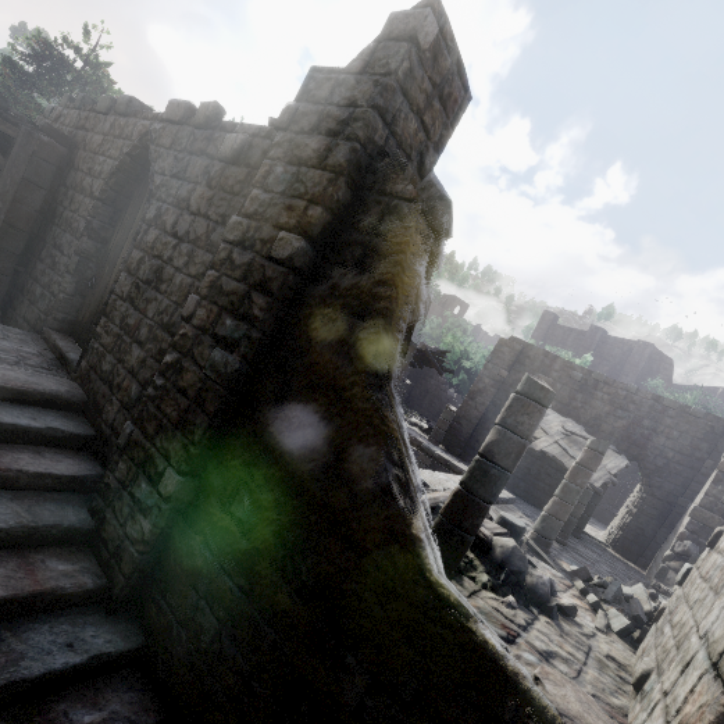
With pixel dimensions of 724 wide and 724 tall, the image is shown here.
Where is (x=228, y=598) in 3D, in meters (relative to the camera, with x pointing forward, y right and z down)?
(4.23, -1.32, 2.34)

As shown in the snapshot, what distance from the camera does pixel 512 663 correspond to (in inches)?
117

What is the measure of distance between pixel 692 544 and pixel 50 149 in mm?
19510

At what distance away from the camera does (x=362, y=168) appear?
15.7ft

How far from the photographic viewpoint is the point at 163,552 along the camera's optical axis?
4900mm

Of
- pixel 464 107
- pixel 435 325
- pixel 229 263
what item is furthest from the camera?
pixel 435 325

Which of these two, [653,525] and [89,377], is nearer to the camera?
[89,377]

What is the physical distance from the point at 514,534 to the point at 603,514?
904 inches

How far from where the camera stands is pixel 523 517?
15582 mm

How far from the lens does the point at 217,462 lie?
4817 mm

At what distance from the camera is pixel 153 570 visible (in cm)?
499

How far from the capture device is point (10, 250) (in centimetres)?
931

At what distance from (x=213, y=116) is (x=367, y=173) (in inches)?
133

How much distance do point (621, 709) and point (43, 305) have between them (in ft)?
38.8

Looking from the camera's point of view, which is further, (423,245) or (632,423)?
(632,423)

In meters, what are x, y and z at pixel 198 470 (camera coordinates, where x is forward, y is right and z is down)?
(4.85, -1.83, 1.22)

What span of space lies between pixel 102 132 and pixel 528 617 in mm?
11913

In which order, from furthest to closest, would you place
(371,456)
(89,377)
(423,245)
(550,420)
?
(550,420)
(89,377)
(423,245)
(371,456)

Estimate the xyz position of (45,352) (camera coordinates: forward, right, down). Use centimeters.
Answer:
(799, -582, -16)

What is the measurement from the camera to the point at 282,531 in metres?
4.10

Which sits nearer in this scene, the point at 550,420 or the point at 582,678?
the point at 582,678

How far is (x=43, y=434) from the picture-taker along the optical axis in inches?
230

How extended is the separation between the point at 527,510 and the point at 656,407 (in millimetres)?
7617
